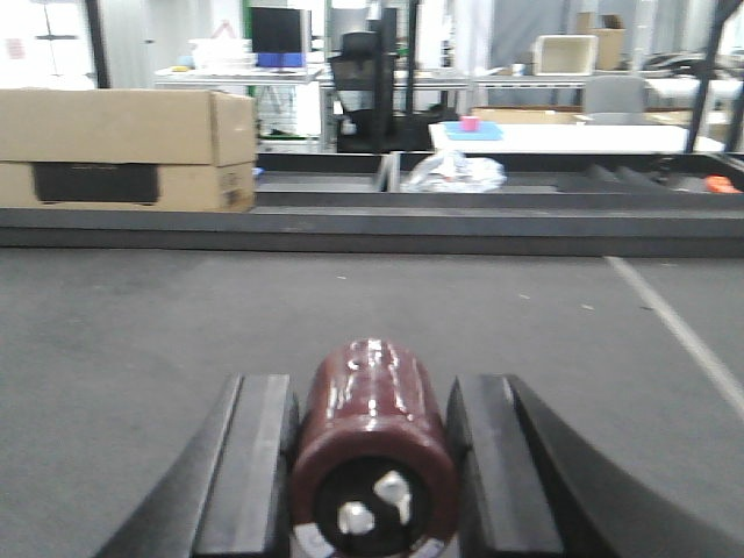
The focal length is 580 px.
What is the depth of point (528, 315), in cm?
84.2
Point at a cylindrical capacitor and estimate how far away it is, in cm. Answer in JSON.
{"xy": [372, 448], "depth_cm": 9.1}
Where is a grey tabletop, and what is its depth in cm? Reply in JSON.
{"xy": [140, 348], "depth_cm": 76.7}
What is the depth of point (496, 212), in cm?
119.6
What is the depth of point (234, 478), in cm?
8.2
